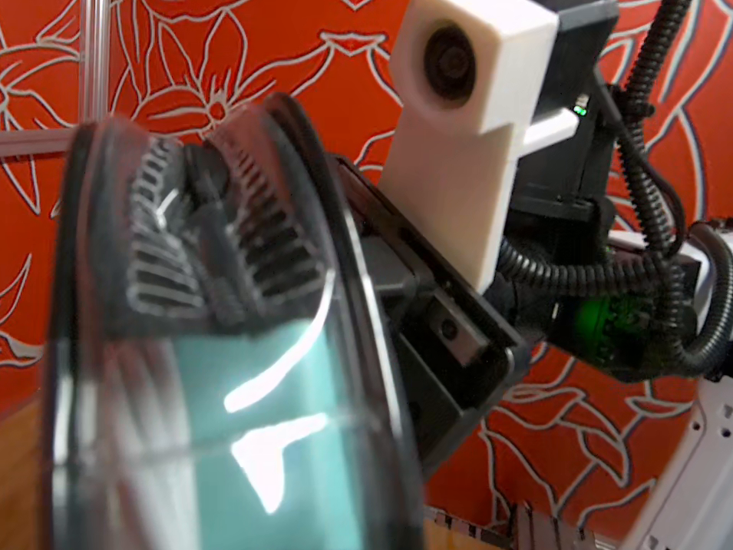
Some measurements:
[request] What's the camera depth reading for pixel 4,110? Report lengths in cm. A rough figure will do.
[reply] 63 centimetres.
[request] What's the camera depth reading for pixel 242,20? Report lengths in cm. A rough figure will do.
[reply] 71 centimetres.
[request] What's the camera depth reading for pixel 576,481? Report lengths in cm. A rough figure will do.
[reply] 78 centimetres.
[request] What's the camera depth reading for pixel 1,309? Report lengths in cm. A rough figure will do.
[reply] 71 centimetres.
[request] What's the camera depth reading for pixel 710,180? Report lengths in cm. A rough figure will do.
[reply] 65 centimetres.
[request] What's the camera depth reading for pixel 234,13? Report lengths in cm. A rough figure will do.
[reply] 71 centimetres.
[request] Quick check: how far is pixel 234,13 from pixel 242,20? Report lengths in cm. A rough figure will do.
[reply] 2 centimetres.
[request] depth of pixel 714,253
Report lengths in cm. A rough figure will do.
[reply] 31 centimetres.
